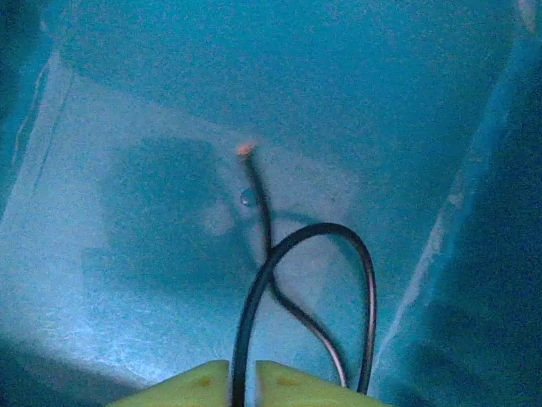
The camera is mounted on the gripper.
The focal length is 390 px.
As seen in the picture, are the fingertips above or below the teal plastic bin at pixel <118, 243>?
below
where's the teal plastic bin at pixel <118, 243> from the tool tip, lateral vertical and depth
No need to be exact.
left 36 mm, up 21 mm and forward 31 mm
